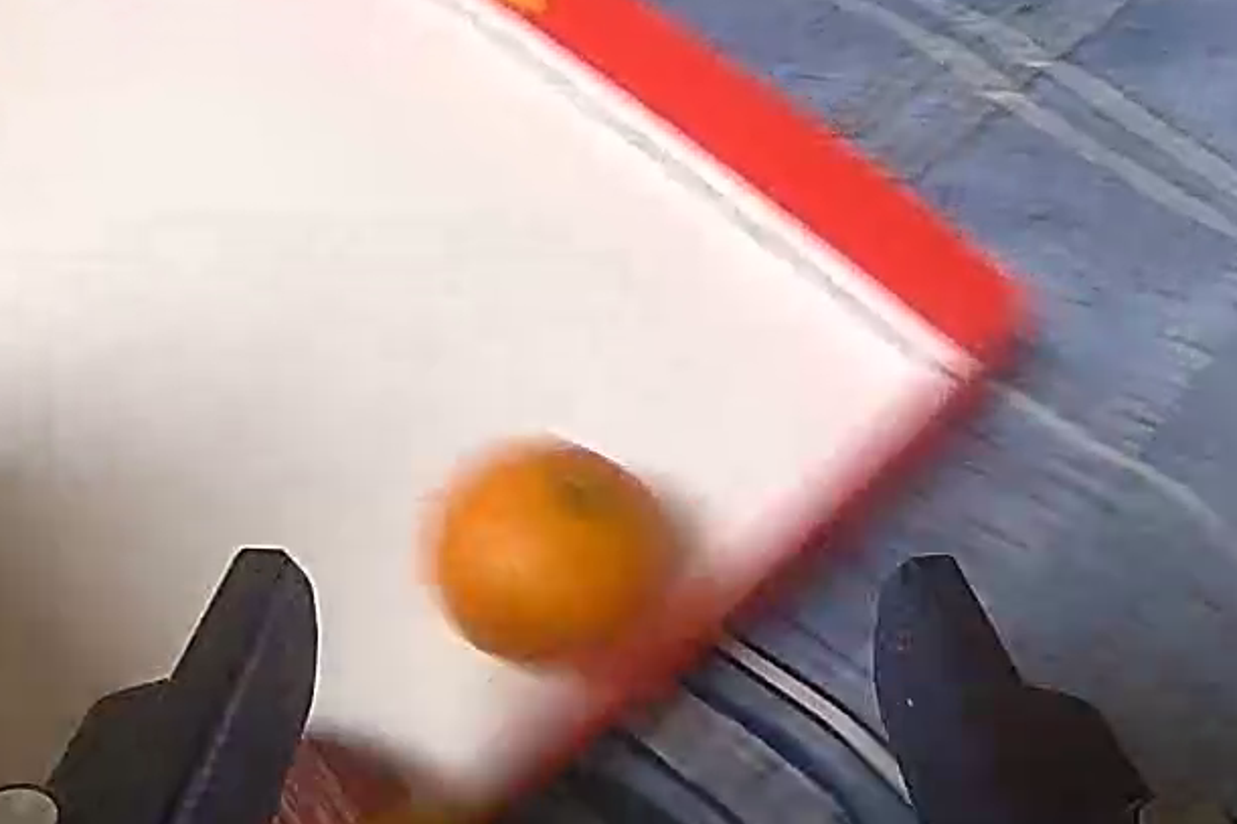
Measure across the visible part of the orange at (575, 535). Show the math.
True span ≈ 3.3 cm
Opposite edges: (442, 602), (654, 496)
Span in the image = √((654 - 442)² + (602 - 496)²) = 237 px
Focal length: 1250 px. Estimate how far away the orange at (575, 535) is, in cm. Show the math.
Distance from the camera = focal length · true span / span in the image = 1250 · 3.3 / 237 = 17.4 cm
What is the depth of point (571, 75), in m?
0.258
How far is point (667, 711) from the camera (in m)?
0.174
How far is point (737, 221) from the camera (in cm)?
23.4
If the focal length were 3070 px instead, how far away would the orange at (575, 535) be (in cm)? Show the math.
Distance from the camera = focal length · true span / span in the image = 3070 · 3.3 / 237 = 42.7 cm
